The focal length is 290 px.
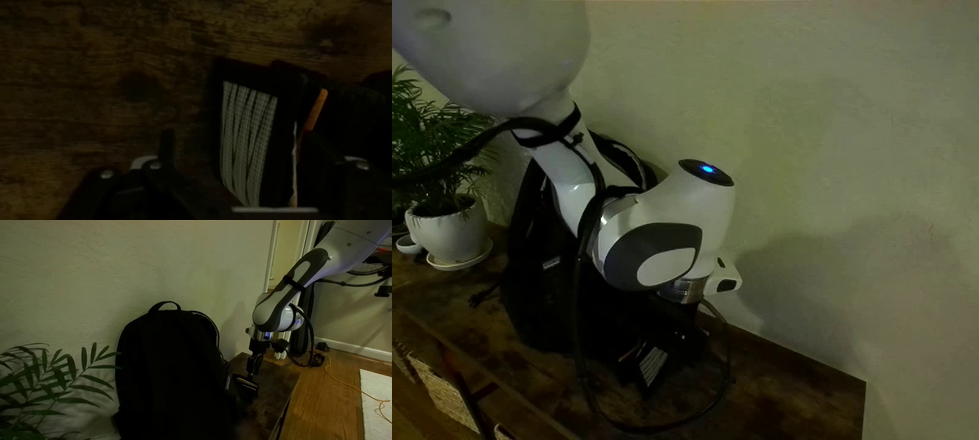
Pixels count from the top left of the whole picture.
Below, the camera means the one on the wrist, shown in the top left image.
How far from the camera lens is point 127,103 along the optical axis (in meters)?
0.232

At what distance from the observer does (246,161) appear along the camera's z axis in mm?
210

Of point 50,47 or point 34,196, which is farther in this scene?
point 34,196

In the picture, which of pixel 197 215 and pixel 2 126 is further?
pixel 2 126

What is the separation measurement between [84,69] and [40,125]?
0.185ft

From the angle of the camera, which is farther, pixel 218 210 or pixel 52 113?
pixel 52 113

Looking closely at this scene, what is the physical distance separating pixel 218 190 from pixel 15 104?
0.609 feet

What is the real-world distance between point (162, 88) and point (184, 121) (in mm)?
35

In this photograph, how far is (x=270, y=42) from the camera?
0.243m

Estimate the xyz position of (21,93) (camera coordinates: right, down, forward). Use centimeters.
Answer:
(-12.8, -1.2, 21.2)

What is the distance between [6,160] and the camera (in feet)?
0.734

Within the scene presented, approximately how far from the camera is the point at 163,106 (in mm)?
239

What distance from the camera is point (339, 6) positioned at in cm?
24.7

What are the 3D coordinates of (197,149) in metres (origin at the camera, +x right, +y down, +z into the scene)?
(0.001, 0.035, 0.258)

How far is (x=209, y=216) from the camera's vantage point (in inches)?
3.28

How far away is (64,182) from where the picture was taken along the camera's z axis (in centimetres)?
24.0

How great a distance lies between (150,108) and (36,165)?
103 mm
